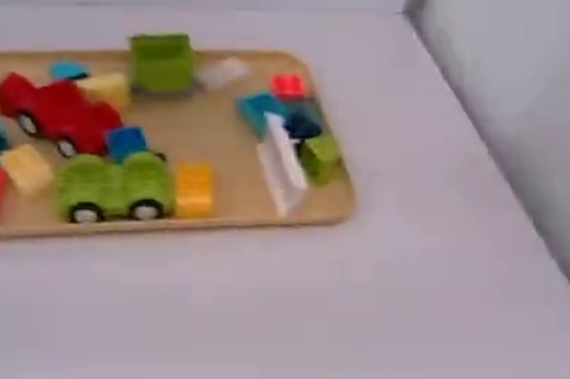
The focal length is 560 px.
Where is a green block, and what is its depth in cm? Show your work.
Location: (161, 63)
Opposite edges: (131, 64), (194, 64)
Span in pixels = 194 - 131 = 63 px
Physical span ≈ 6.4 cm
Distance from the camera = focal length · physical span / span in pixels = 560 · 6.4 / 63 = 56.9 cm
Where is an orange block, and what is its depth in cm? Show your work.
Location: (194, 191)
Opposite edges: (175, 190), (214, 190)
Span in pixels = 214 - 175 = 39 px
Physical span ≈ 3.3 cm
Distance from the camera = focal length · physical span / span in pixels = 560 · 3.3 / 39 = 47.4 cm
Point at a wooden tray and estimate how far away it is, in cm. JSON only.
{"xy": [251, 211], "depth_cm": 49.2}
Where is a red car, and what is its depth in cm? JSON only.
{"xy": [57, 114], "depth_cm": 51.1}
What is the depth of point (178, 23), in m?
0.715
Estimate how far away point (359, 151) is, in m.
0.569
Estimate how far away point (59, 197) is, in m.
0.455
